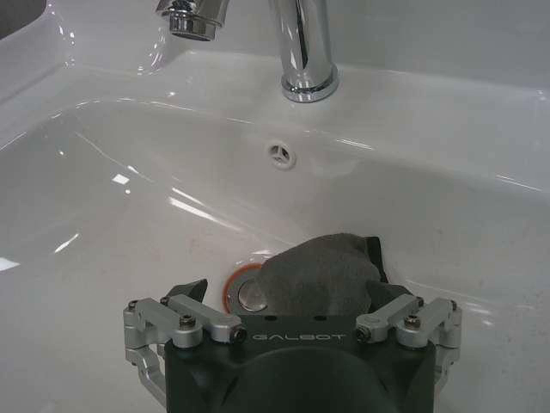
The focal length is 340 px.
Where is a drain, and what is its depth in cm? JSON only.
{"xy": [284, 158], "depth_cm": 28.8}
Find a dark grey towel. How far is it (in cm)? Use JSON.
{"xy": [320, 277], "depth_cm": 25.6}
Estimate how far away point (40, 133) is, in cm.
35.8
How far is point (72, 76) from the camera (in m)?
0.408
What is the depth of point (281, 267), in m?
0.277
